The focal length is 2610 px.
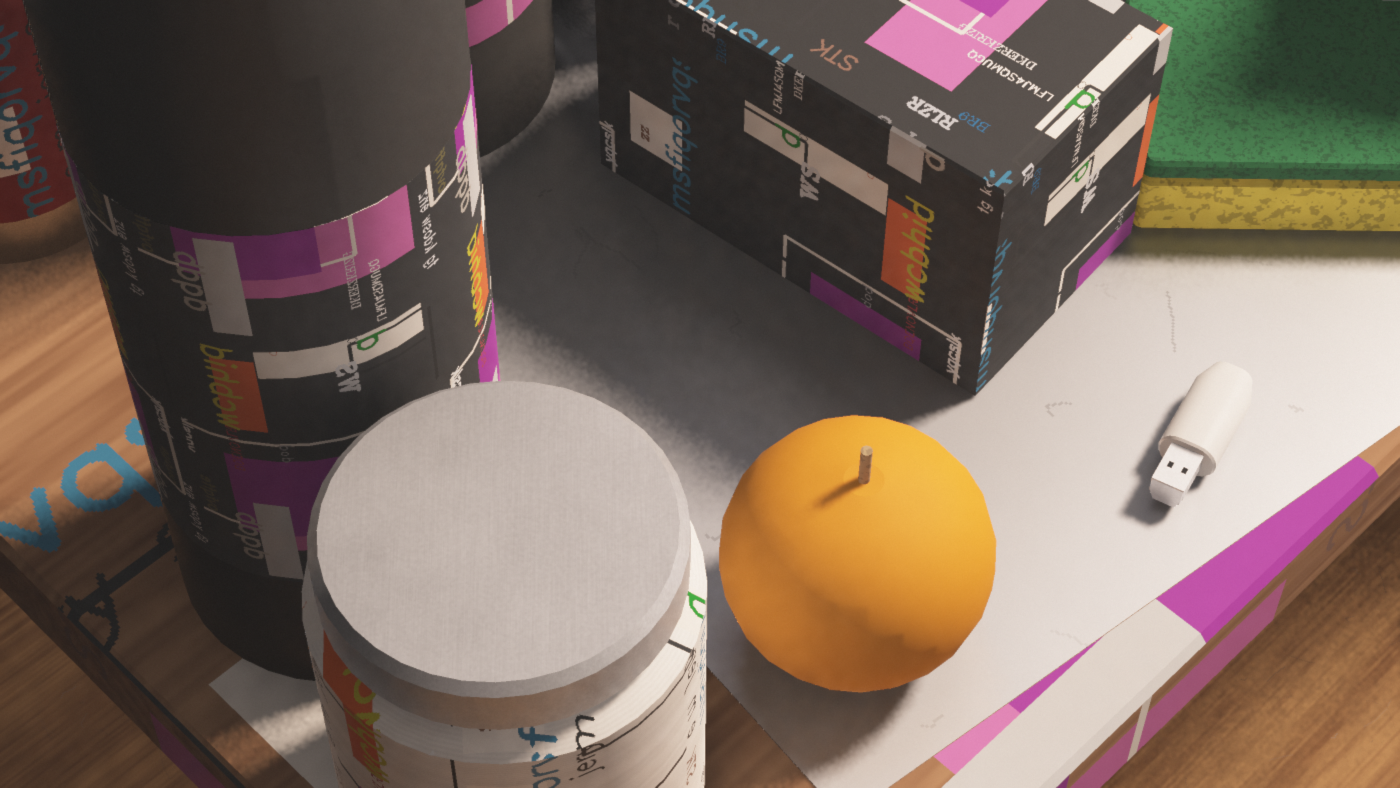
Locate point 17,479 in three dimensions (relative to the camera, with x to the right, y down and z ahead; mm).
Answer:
(-159, 20, 607)

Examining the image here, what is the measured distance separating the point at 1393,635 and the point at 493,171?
1.10 meters

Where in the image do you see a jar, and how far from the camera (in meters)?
(507, 599), 0.466 meters

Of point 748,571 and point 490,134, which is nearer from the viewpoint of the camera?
point 748,571

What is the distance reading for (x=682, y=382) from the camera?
625mm

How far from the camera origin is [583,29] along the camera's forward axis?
2.276 feet

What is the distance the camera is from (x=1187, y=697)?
601 millimetres

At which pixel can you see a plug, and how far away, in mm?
(1201, 430), 603 mm

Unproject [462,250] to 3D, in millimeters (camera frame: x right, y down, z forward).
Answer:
(-45, -27, 494)

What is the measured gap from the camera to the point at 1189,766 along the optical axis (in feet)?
5.16

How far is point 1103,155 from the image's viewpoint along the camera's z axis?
0.60 m

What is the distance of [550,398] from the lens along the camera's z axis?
19.43 inches

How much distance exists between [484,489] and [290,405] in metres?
0.04

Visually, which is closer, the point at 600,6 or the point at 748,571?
the point at 748,571

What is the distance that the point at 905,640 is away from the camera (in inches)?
21.21

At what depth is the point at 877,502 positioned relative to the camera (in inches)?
21.15

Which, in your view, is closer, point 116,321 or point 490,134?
point 116,321

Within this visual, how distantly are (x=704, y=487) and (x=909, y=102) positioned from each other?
10.1cm

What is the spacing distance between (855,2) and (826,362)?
8.8 cm
